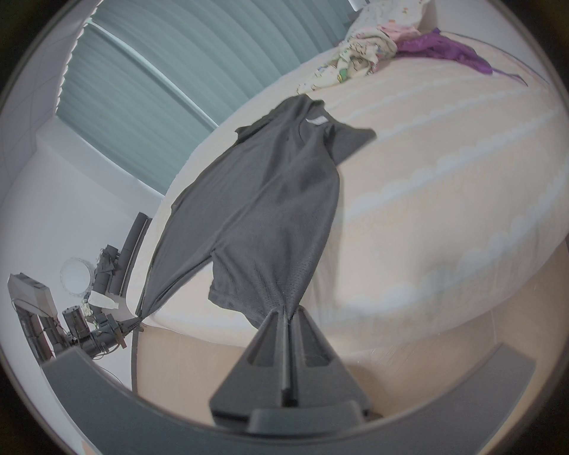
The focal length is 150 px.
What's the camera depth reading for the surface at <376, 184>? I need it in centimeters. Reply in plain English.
From where the picture was taken, the surface at <376, 184> is about 12.2 cm away.
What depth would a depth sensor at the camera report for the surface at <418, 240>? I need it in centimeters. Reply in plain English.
The image puts the surface at <418, 240> at a depth of 8.5 cm.
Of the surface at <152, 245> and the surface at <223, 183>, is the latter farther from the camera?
no
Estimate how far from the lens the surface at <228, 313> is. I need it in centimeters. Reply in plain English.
The distance from the camera to the surface at <228, 313> comes out to 15.2 cm.
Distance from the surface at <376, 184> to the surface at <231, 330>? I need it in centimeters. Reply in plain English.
The straight-line distance between the surface at <231, 330> and the surface at <376, 184> is 21.1 cm.
